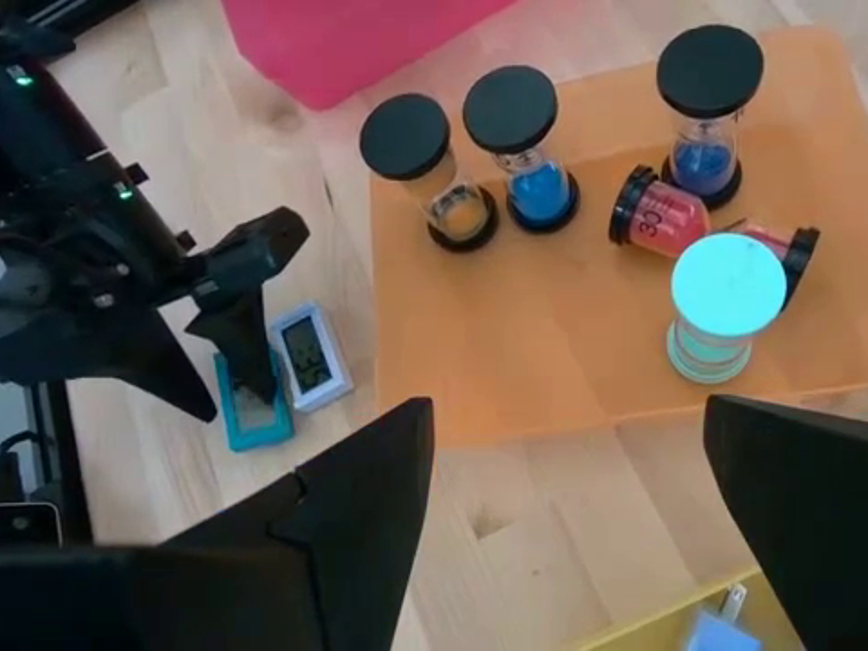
(1) Does reaching the orange tray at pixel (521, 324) mean moving the hand left or right?
(A) right
(B) left
Solution: (B)
(2) What is the distance between the camera and the orange tray?
(A) 16.5 cm
(B) 35.3 cm
Solution: (B)
